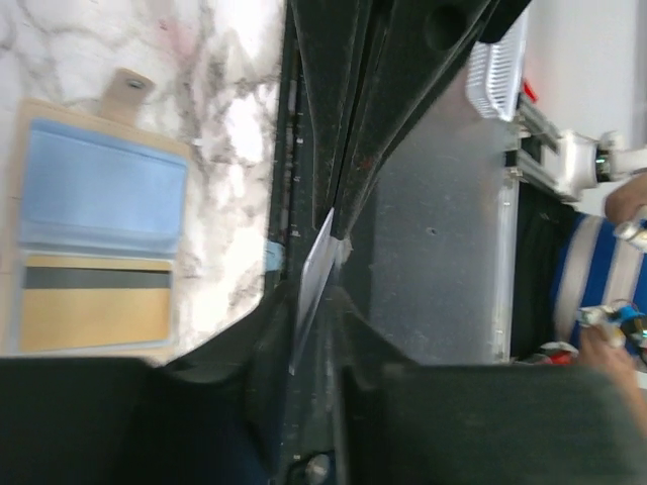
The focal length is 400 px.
Q: Point x=356, y=326 — depth?
[A] 7 in
[B] 4 in
[C] 12 in
[D] 21 in
A: [B] 4 in
Q: Can you estimate how far point x=573, y=320 is from point x=198, y=371?
[A] 42 in
[B] 27 in
A: [A] 42 in
Q: Say the depth of point x=573, y=320.
[A] 74 in
[B] 37 in
[C] 52 in
[D] 104 in
A: [B] 37 in
Q: Point x=65, y=371 and point x=628, y=47: how much farther off is the second one?
[A] 17 in
[B] 8 in
[C] 35 in
[D] 73 in
A: [D] 73 in
